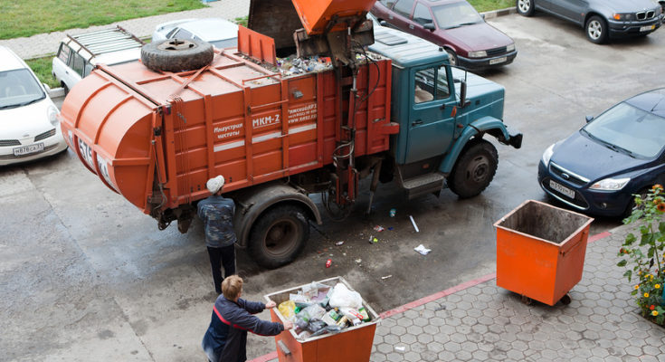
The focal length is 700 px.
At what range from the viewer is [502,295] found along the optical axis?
342 inches

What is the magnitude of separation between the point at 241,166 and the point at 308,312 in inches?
106

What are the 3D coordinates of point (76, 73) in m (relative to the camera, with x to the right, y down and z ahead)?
(-5.10, -2.13, 13.97)

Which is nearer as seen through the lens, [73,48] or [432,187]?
[432,187]

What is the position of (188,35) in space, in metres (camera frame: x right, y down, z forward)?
(-2.91, -2.93, 14.18)

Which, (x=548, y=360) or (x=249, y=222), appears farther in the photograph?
(x=249, y=222)

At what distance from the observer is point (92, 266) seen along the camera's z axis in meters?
9.41

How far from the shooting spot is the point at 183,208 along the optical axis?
28.9 ft

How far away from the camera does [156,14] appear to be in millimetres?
19391

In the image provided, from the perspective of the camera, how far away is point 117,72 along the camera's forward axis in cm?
898

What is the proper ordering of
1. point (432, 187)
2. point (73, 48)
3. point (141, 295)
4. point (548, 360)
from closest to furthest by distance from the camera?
1. point (548, 360)
2. point (141, 295)
3. point (432, 187)
4. point (73, 48)

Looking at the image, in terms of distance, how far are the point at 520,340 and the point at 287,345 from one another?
9.02 feet

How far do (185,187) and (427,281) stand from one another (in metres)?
3.34

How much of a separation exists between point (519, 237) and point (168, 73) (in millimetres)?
4763

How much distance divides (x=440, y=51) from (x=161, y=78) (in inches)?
156

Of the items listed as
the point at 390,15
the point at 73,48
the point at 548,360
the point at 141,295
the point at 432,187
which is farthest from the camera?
the point at 390,15

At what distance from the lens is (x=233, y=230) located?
8820mm

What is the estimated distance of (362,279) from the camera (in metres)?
9.23

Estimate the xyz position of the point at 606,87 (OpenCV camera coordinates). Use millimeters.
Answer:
(6206, -2120, 15883)

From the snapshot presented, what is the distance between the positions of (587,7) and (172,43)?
12.9m

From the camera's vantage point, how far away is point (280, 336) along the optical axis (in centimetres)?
694

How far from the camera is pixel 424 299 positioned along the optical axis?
868 cm
